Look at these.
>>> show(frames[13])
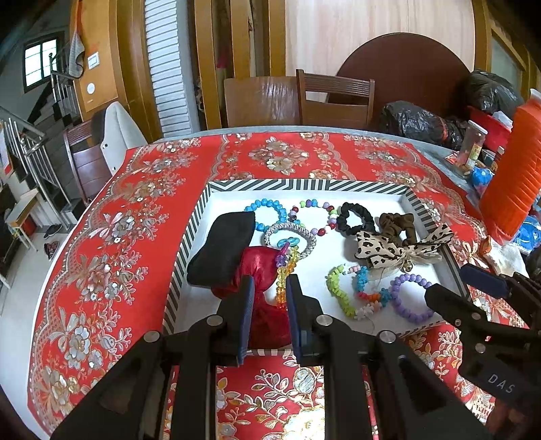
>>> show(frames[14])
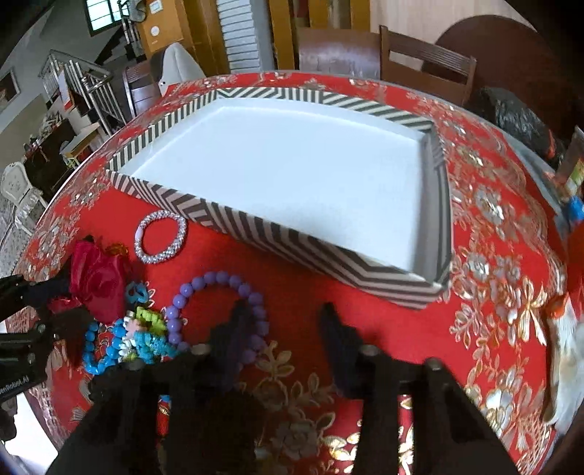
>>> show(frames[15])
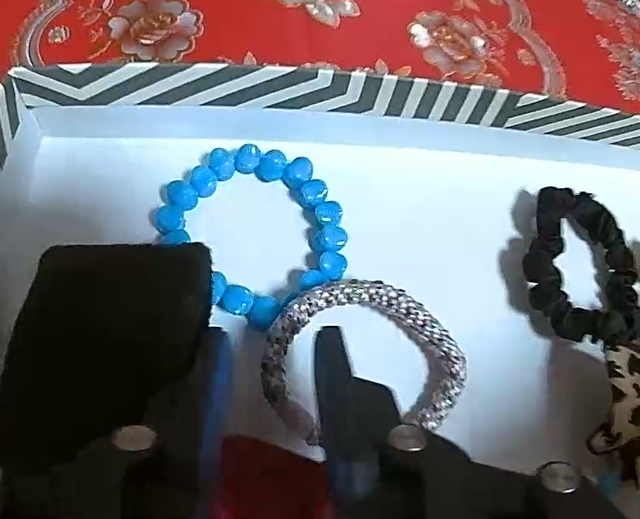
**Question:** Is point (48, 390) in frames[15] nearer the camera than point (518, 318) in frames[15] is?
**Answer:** Yes

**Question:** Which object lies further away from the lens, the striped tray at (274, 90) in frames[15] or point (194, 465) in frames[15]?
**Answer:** The striped tray at (274, 90) in frames[15]

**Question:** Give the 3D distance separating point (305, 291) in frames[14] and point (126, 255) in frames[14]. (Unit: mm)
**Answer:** 157 millimetres

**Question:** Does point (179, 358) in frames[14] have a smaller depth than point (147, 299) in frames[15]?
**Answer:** Yes

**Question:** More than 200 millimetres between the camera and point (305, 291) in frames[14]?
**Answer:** No

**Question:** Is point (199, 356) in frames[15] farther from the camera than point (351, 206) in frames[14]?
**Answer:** No

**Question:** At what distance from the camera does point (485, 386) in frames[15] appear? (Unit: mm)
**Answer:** 158 millimetres

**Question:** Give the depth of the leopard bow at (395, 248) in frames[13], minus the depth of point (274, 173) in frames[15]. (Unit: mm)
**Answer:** 46 millimetres

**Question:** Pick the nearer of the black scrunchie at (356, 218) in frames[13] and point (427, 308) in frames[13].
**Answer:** Point (427, 308) in frames[13]

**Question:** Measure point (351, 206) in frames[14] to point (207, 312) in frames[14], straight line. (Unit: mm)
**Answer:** 131 millimetres

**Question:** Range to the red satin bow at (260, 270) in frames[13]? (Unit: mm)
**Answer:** 203 millimetres

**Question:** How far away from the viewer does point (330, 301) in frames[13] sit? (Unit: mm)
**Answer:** 203 millimetres

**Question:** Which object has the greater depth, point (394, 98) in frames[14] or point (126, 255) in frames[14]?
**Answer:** Point (394, 98) in frames[14]

